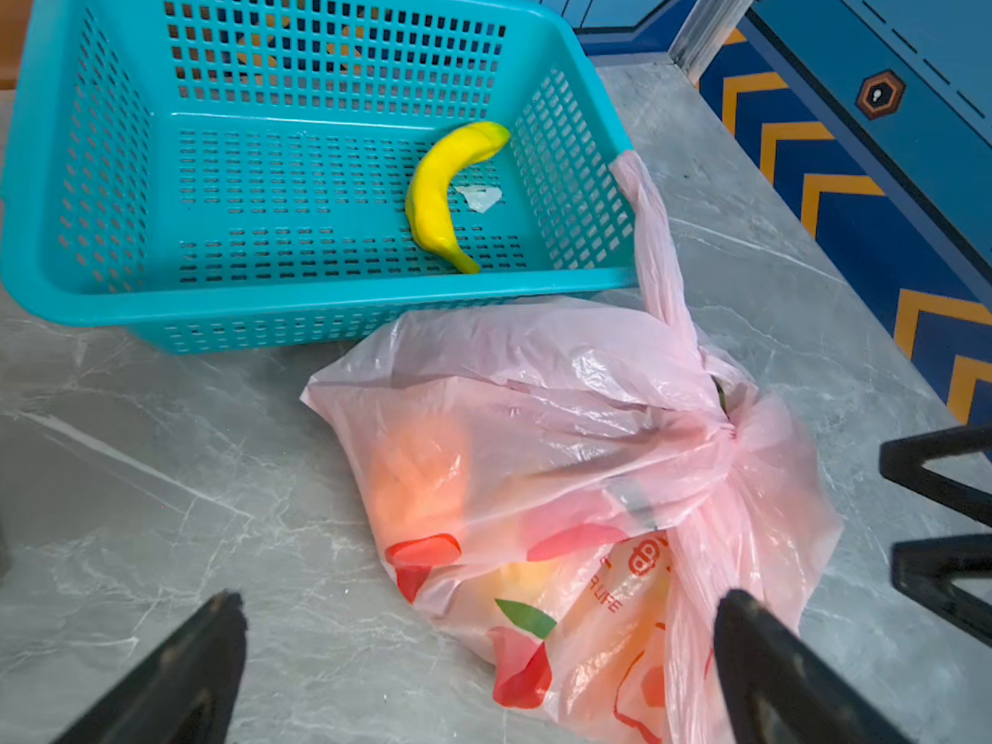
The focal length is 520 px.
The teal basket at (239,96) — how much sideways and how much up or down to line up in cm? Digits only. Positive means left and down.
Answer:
(18.2, -5.4)
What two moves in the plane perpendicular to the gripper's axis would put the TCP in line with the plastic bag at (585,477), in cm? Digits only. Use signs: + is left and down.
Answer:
(-5.0, 7.8)
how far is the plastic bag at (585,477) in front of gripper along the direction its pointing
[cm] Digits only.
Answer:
12.3
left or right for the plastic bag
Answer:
right
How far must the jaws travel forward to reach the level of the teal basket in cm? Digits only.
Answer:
37.5
